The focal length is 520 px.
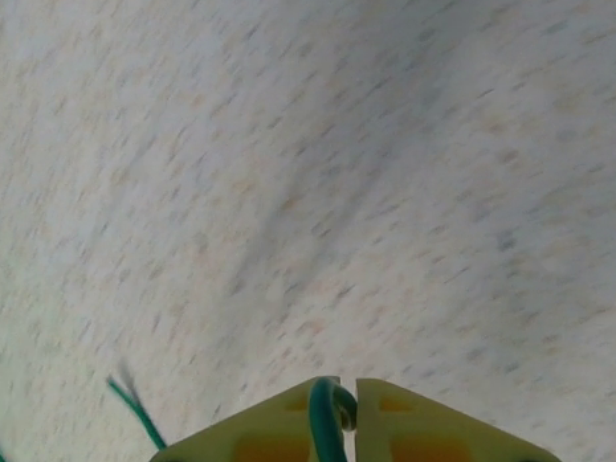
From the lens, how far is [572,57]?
0.144m

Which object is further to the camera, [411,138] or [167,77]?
[167,77]

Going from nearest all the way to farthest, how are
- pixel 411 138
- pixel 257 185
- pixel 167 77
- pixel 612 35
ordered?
1. pixel 612 35
2. pixel 411 138
3. pixel 257 185
4. pixel 167 77

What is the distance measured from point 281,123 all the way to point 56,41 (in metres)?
0.136

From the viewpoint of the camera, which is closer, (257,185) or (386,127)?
(386,127)

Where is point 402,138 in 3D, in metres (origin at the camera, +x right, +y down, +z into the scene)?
(0.031, -0.031, 0.171)

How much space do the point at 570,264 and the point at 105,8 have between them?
8.66 inches

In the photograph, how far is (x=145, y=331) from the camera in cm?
23.1

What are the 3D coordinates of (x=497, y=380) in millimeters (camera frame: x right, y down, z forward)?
(59, 46, 158)

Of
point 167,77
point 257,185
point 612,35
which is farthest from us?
point 167,77

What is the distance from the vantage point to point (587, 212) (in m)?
0.144

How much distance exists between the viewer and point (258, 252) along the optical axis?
0.658 ft

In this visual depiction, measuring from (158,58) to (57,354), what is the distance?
150 mm

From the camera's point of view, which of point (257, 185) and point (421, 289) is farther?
point (257, 185)

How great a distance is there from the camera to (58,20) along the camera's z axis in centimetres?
25.2

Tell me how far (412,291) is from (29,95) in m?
0.215

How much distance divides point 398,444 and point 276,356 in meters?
0.131

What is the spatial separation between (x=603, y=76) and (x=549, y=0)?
1.10 inches

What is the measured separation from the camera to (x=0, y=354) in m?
0.283

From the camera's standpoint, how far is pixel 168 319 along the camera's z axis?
22.5 cm

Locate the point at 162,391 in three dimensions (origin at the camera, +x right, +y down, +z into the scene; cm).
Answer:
(-6.2, 6.8, 22.8)

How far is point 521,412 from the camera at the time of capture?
15.5 cm

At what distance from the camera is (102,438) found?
24.7 centimetres
